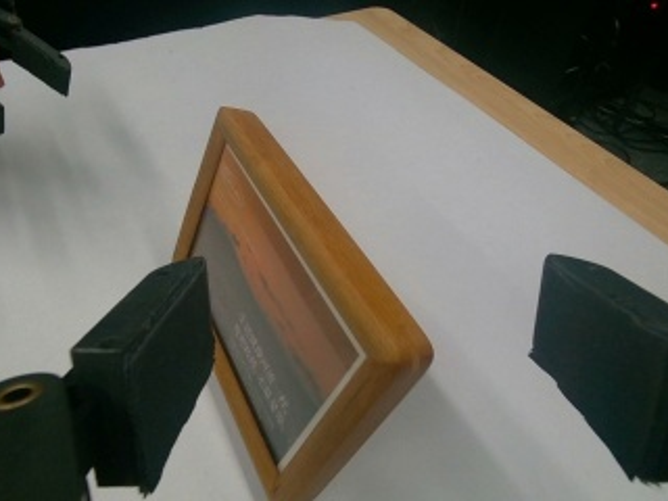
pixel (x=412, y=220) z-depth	0.352 meters
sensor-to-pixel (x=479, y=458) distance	0.242 meters
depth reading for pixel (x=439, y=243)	0.339 meters
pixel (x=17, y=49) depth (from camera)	0.290 meters
